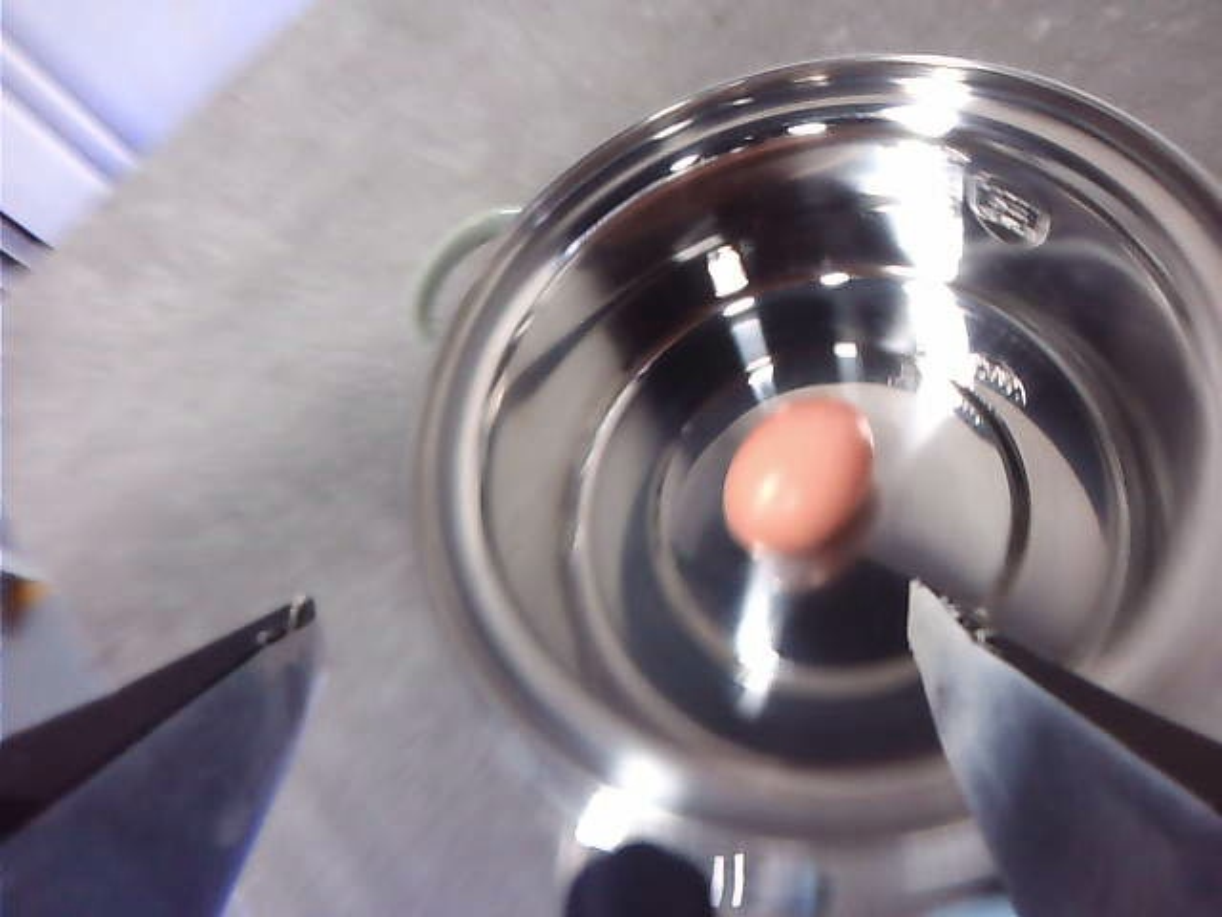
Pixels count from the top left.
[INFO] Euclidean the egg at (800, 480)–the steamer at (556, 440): 86 millimeters.
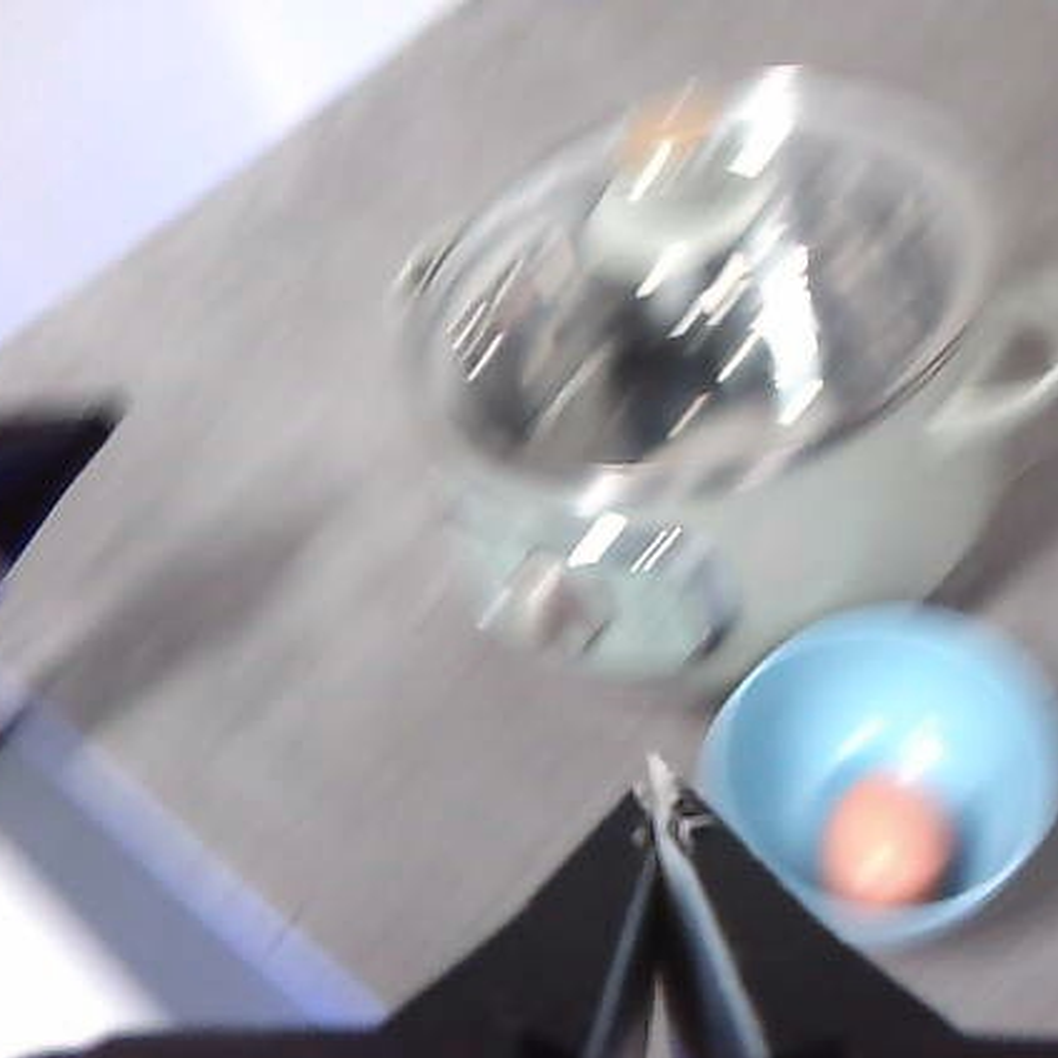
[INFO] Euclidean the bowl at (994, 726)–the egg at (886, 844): 65 millimeters.
